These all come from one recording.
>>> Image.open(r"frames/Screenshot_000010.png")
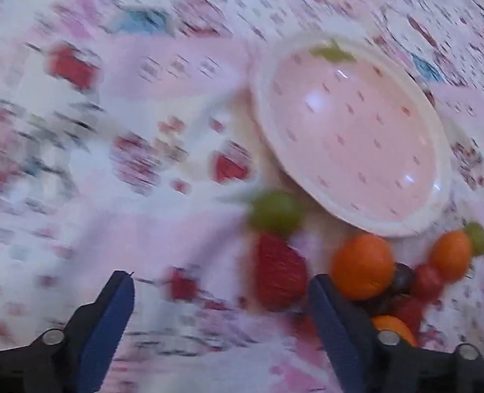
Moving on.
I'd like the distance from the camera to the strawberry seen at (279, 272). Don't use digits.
One hundred fifty-eight millimetres.
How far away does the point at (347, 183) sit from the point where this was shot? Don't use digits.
Two hundred twenty-five millimetres.
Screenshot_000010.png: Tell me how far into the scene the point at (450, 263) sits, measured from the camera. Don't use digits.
One hundred eighty-nine millimetres.
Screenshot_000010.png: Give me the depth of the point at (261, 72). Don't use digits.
Two hundred thirteen millimetres.
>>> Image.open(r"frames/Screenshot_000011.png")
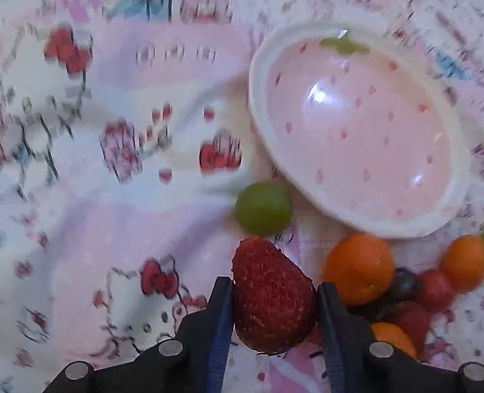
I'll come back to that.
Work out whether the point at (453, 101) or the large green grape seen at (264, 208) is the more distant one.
The point at (453, 101).
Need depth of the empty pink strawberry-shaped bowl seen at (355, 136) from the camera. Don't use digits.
Two hundred thirty-seven millimetres.
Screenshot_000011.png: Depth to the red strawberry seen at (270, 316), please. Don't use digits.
One hundred two millimetres.
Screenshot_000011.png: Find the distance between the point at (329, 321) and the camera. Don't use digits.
Eighty-nine millimetres.
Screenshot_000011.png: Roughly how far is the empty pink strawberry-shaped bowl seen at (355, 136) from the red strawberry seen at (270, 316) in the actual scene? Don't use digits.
One hundred eighty-one millimetres.
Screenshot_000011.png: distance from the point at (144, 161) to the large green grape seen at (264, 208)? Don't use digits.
Eighty-one millimetres.
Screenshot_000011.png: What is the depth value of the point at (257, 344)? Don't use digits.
One hundred four millimetres.
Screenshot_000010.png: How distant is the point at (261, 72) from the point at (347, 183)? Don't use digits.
One hundred seven millimetres.
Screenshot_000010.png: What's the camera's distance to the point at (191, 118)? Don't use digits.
Two hundred three millimetres.
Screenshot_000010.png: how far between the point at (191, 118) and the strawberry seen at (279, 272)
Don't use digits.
One hundred twenty millimetres.
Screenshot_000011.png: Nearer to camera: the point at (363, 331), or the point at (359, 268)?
The point at (363, 331).
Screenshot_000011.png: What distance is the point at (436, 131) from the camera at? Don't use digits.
Two hundred forty-eight millimetres.
